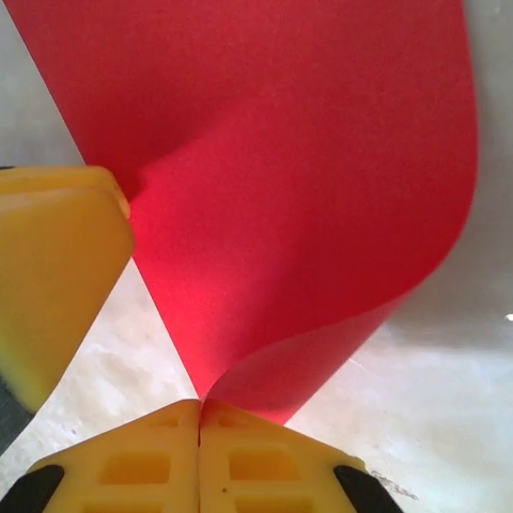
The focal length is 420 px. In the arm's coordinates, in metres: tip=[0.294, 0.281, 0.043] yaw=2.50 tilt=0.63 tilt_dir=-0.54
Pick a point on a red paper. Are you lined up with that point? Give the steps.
Red paper: at (288, 141)
Where the gripper would land if lowered vertically: (269, 343)
Offset right in the picture ~ 0.000 m
Offset up in the picture ~ 0.056 m
Picture right, in the arm's axes = (cos(yaw), sin(yaw)) = (cos(2.50), sin(2.50)) = (-0.801, 0.598)
Picture up, in the arm's axes = (-sin(yaw), cos(yaw)) = (-0.598, -0.801)
Move = offset right * picture right + offset up * picture up = 0.000 * (-0.801, 0.598) + 0.056 * (-0.598, -0.801) = (-0.033, -0.045) m
New position = tip + move = (0.294, 0.281) + (-0.033, -0.045) = (0.261, 0.236) m
Distance to move = sqrt((-0.033)**2 + (-0.045)**2) = 0.056 m
Lined up (within 0.02 m)? 0.056 >= 0.02, so no
